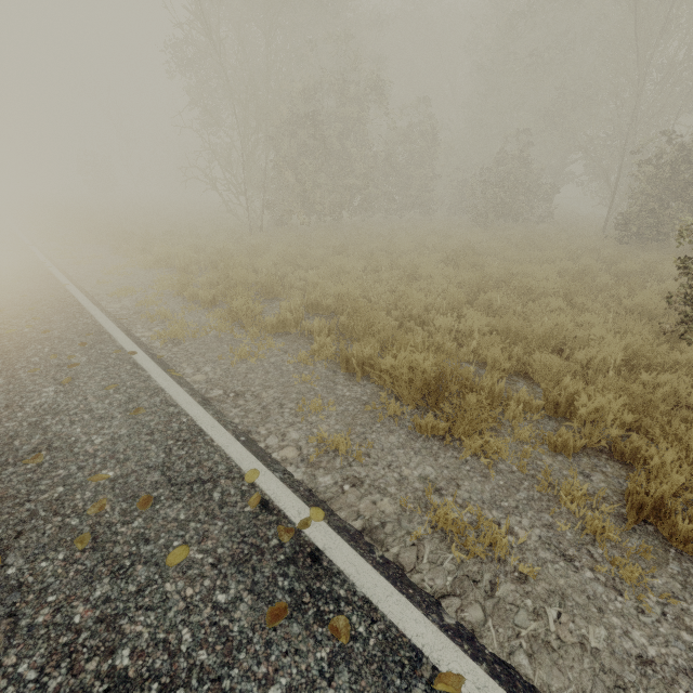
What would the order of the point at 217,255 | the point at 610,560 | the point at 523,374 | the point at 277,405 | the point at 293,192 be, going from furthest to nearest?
the point at 293,192 → the point at 217,255 → the point at 523,374 → the point at 277,405 → the point at 610,560

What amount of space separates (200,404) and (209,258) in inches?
294

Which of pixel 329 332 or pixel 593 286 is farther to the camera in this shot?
pixel 593 286

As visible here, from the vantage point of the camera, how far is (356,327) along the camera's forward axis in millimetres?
5625

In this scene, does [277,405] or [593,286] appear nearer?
[277,405]

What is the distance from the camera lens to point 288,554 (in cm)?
231

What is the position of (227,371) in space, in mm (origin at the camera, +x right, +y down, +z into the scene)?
(-1652, 355, 4828)

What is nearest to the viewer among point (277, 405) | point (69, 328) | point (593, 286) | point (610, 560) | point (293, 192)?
point (610, 560)

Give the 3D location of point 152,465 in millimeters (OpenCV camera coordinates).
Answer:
(-1673, 1021, 2982)

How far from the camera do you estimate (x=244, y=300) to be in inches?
236

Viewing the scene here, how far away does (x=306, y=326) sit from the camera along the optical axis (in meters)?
6.06

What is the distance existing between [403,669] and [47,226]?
23751 millimetres

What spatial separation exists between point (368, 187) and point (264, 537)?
55.6 ft

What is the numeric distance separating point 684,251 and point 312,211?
1451cm

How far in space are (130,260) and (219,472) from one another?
34.4 ft

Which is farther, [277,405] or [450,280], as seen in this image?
[450,280]

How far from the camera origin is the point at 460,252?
11.5 m

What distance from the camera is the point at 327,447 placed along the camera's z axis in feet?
11.4

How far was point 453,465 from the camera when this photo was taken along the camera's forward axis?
10.8ft

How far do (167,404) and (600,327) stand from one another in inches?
251

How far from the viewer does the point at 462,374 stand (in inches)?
144

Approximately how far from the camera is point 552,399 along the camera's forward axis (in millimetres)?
3955

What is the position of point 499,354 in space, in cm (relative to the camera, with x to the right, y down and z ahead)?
(205, 11, 463)
